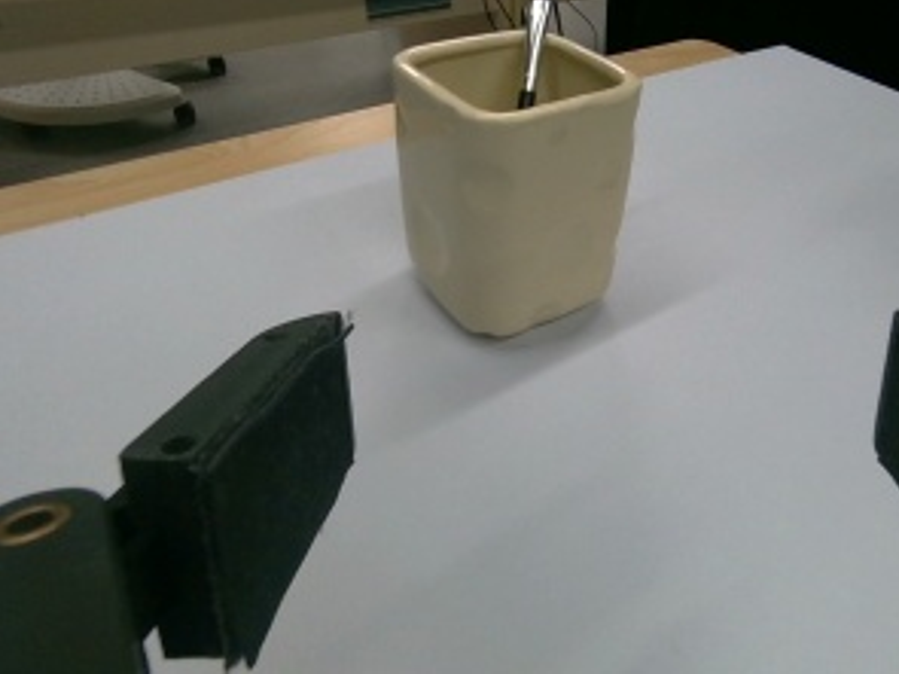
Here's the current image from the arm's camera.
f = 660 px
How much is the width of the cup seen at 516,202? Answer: Approximately 96 millimeters.
